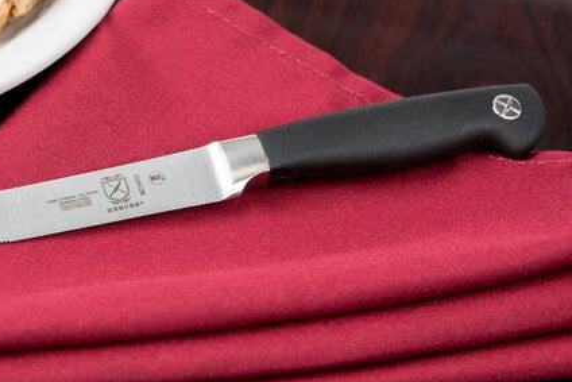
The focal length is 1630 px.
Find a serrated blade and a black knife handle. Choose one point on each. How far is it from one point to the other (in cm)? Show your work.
Serrated blade: pixel (58, 201), depth ≈ 52.2 cm
Black knife handle: pixel (406, 132), depth ≈ 53.9 cm
Offset across the image ≈ 11.6 cm
Depth offset = 53.9 − 52.2 = 1.7 cm
Distance = √(offset across the image² + depth offset²) = √(11.6² + 1.7²) = 11.7 cm
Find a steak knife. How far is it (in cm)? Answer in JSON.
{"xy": [220, 170], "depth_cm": 52.9}
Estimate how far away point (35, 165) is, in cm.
54.9
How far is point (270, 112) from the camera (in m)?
0.580
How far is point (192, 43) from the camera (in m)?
0.602
